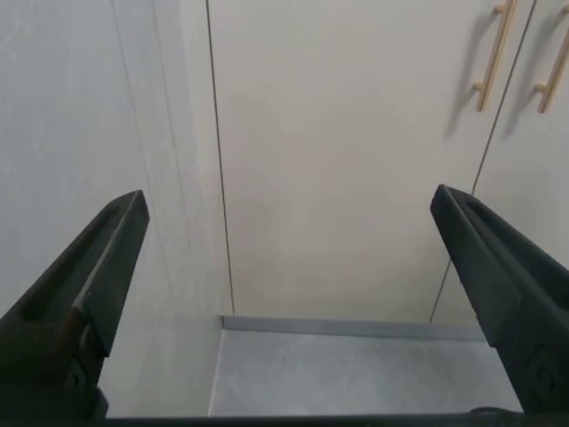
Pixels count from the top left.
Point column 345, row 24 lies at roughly 21.1 in from the camera.
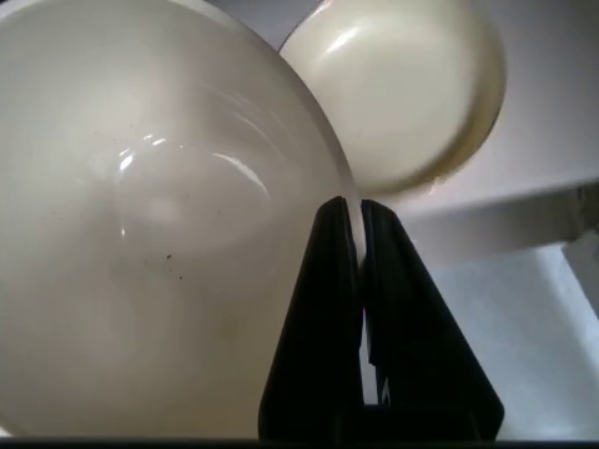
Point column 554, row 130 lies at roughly 9.5 in from the camera.
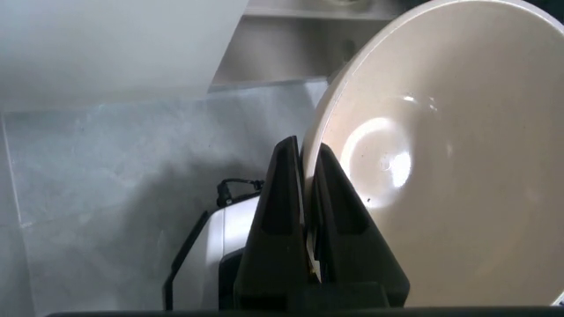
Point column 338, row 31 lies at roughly 31.3 in from the camera.
